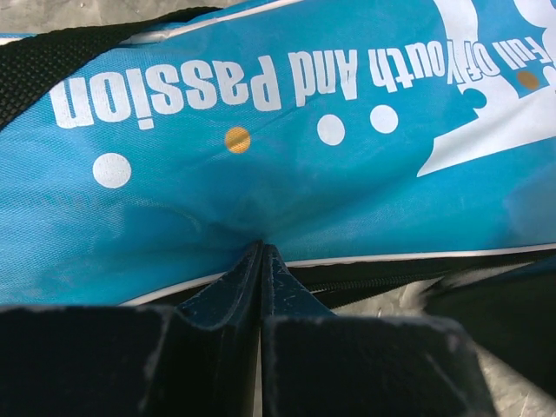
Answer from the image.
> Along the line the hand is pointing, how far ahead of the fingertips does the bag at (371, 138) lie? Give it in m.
Roughly 0.047 meters
